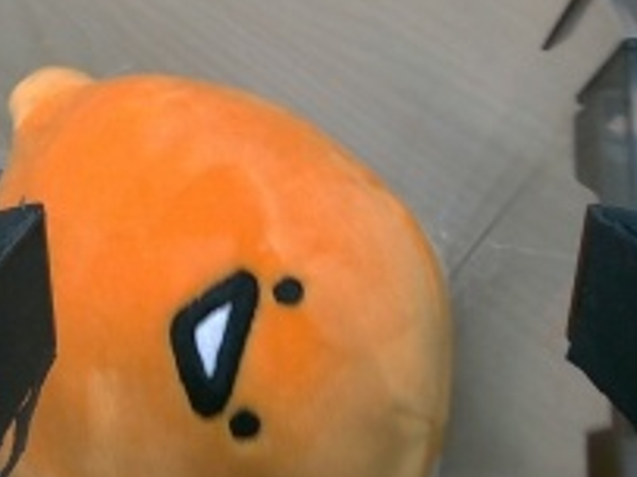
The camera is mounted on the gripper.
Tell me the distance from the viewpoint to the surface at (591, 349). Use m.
0.101 m

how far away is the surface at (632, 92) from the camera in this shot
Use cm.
15.2 cm

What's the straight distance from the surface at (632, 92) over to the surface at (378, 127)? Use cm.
14.7 cm

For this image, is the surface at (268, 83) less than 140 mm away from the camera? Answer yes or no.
No

